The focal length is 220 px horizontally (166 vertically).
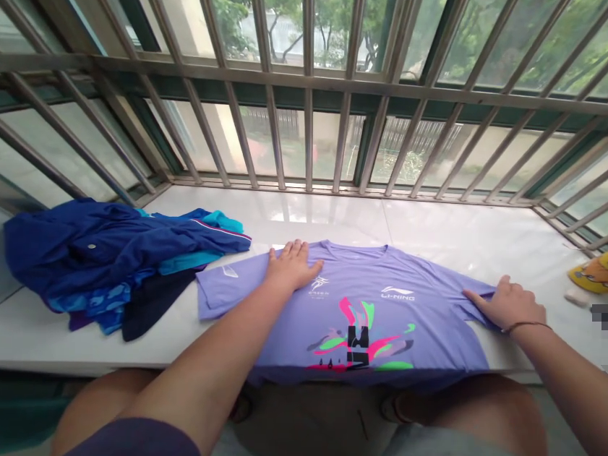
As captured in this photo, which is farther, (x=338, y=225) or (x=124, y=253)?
(x=338, y=225)

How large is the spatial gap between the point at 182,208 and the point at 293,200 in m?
0.449

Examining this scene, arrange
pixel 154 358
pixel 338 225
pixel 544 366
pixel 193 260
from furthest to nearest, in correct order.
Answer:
pixel 338 225, pixel 193 260, pixel 154 358, pixel 544 366

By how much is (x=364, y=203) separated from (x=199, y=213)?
1.976 ft

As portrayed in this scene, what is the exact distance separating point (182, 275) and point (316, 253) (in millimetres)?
317

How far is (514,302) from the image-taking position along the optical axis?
15.65 inches

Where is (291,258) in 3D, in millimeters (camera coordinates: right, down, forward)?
(-26, 101, 562)

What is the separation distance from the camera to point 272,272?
516 mm

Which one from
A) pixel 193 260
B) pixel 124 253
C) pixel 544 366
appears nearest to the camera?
pixel 544 366

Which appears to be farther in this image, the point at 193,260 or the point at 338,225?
the point at 338,225

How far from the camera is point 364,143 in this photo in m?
0.735

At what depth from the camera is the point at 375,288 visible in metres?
0.511

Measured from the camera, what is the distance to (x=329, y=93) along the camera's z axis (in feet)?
2.016

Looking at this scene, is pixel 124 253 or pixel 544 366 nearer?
pixel 544 366

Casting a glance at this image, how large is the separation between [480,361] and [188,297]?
609 mm

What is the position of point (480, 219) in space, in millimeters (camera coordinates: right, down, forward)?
(740, -49, 834)

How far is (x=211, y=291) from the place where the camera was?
53.1 centimetres

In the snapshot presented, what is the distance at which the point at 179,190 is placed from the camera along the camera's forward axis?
934mm

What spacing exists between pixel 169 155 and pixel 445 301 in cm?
105.1

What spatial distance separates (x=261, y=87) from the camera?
60.2 centimetres

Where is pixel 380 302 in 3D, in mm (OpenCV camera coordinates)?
(174, 223, 483)

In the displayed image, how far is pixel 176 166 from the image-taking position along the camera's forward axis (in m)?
0.922

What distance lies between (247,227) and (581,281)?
1.193 metres
